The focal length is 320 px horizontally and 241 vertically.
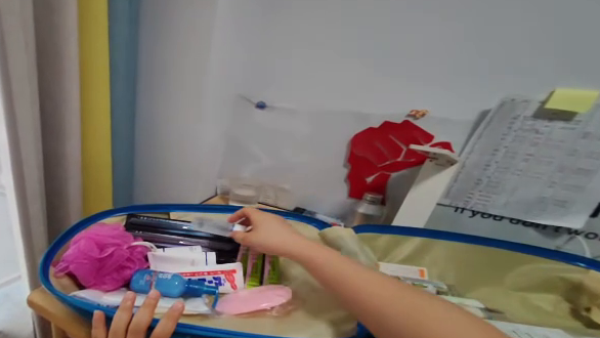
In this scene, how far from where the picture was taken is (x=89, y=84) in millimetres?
556

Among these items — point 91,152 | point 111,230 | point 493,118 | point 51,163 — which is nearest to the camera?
point 111,230

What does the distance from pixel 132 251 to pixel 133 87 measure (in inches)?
21.69

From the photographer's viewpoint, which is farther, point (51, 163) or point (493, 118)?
point (493, 118)

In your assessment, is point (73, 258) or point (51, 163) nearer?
point (73, 258)

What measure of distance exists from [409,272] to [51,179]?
2.345 feet

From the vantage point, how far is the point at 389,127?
81.1 cm

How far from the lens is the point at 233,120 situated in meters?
0.888

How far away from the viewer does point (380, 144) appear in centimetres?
82.5

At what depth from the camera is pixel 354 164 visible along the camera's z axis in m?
0.853

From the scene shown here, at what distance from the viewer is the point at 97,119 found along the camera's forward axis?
1.963 ft

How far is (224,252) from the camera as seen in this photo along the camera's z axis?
53.3cm

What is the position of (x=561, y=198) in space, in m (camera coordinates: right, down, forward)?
(0.460, 0.075, 0.794)

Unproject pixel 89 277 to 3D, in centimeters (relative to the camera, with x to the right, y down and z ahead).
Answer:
(-26.4, 18.6, 35.2)

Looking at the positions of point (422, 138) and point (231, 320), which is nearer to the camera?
point (231, 320)

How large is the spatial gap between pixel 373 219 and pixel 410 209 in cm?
8.3

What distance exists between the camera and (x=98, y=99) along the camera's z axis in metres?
0.585

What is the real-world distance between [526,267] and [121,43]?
3.062ft

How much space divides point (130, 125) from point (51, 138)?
0.211 m

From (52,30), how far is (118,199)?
527 mm

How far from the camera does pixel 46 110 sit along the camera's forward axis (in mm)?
502

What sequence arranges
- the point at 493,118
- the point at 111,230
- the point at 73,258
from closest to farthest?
the point at 73,258
the point at 111,230
the point at 493,118

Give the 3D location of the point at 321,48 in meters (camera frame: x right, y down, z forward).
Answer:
(0.055, -0.518, 1.132)
